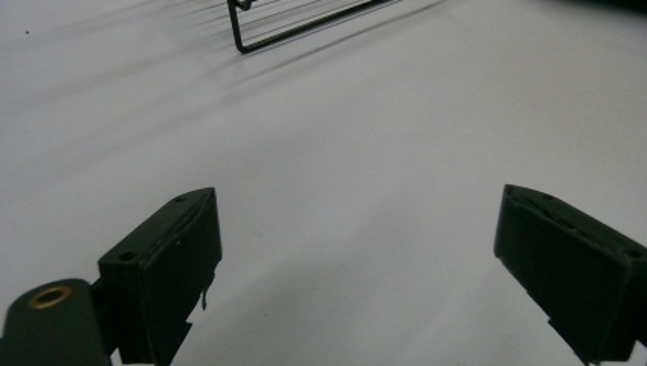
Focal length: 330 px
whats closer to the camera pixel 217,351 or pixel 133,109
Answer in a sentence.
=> Depth-wise, of pixel 217,351 and pixel 133,109, the nearer is pixel 217,351.
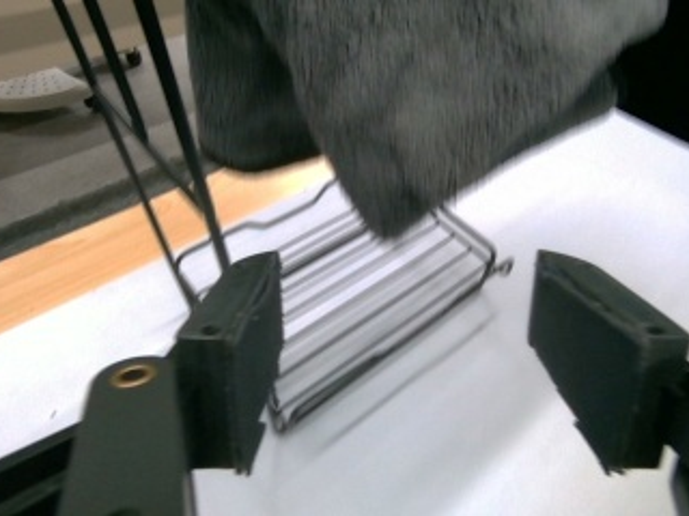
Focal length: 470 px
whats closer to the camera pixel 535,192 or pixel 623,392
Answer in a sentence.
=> Depth-wise, of pixel 535,192 and pixel 623,392, the nearer is pixel 623,392.
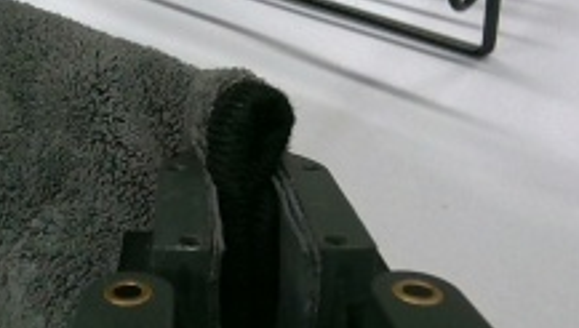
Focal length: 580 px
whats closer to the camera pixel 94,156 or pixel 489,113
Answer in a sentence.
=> Depth-wise, of pixel 94,156 and pixel 489,113, the nearer is pixel 94,156.
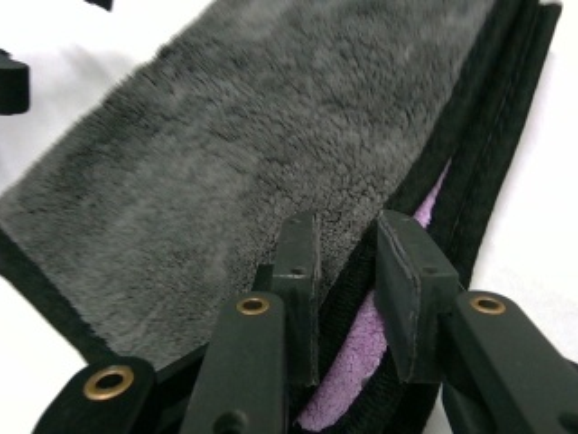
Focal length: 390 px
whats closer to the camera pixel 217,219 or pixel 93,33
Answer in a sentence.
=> Depth-wise, of pixel 217,219 and pixel 93,33, the nearer is pixel 217,219.
